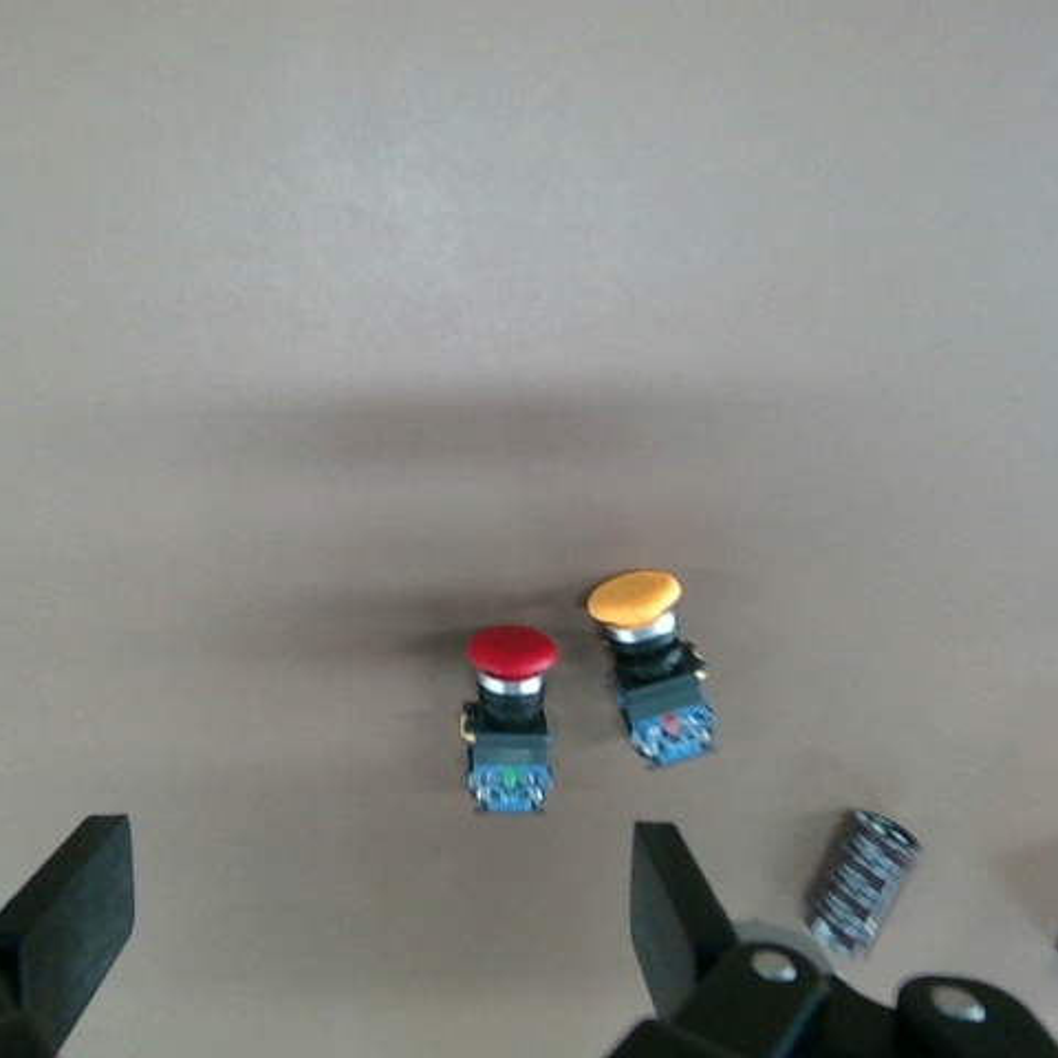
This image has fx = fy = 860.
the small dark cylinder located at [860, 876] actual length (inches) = 2.6
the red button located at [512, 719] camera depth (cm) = 36.8
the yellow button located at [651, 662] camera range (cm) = 35.8
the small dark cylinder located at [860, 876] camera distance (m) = 0.387
